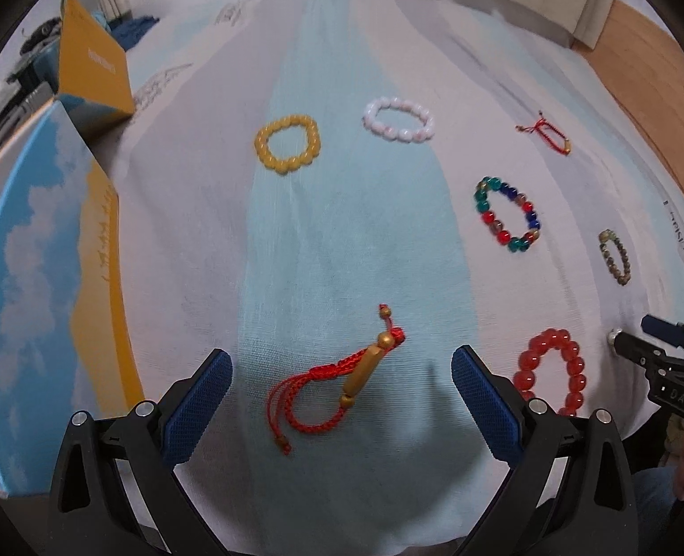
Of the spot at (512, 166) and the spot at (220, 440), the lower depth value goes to the spot at (220, 440).
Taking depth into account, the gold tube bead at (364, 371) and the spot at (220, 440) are 8.9 cm apart.
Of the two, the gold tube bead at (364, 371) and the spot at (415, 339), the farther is the spot at (415, 339).
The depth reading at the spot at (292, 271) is 15.9 cm.
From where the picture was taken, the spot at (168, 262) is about 15.7 cm away.
